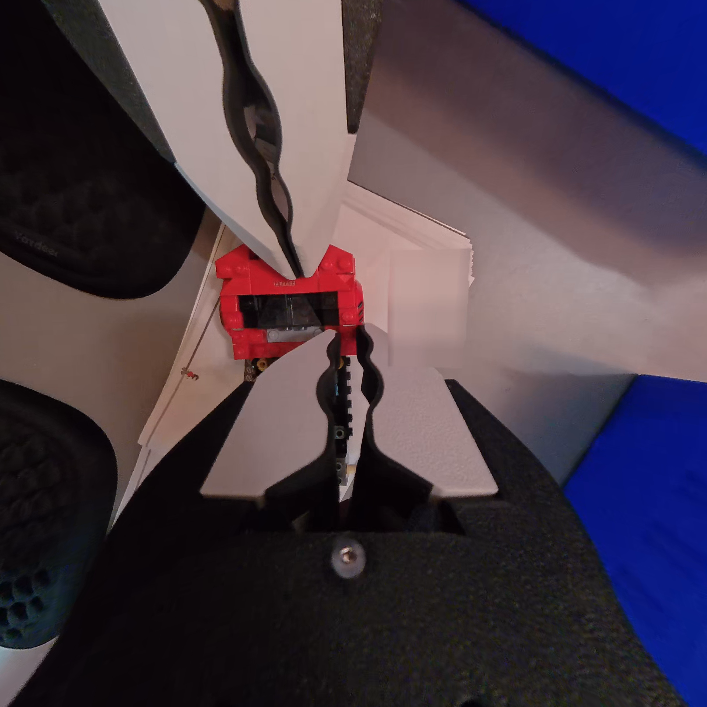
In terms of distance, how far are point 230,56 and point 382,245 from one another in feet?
0.315

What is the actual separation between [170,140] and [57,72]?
118 mm

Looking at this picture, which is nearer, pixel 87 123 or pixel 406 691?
pixel 406 691

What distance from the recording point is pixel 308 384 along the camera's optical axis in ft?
0.305

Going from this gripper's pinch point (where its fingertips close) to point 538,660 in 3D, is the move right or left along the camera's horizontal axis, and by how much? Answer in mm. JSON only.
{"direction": "right", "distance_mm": 26}

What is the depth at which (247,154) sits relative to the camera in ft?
0.318

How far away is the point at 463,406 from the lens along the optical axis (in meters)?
0.085

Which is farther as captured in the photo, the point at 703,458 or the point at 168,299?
the point at 168,299

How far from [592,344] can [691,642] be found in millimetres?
121

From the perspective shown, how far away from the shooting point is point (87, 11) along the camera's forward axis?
0.075 m

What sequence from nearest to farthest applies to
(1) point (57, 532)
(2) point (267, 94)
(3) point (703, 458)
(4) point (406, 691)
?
(4) point (406, 691) < (2) point (267, 94) < (3) point (703, 458) < (1) point (57, 532)

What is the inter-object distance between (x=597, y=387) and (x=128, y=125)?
280mm

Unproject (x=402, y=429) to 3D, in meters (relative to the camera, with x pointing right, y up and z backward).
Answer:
(0.013, -0.020, -0.078)

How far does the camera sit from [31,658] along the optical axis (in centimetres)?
22.6

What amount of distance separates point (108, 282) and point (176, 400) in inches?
2.96

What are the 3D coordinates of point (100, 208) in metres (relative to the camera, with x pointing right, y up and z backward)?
(-0.129, 0.074, -0.151)

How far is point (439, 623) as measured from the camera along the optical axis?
0.140 feet

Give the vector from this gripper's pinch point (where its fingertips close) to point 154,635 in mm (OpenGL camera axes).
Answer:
(-27, -49, 102)

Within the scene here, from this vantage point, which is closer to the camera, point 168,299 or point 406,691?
point 406,691

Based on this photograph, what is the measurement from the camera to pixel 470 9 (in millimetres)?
141

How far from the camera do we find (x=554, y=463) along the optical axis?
0.175 meters

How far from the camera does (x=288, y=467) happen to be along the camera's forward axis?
69 millimetres

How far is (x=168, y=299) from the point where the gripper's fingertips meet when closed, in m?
0.114

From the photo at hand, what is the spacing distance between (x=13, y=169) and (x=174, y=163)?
128 millimetres

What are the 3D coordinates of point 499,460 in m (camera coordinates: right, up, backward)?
(0.035, -0.025, -0.070)

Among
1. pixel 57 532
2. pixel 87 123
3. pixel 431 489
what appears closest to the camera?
pixel 431 489

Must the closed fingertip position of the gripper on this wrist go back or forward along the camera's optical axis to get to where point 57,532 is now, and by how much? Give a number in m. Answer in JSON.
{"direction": "forward", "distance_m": 0.040}
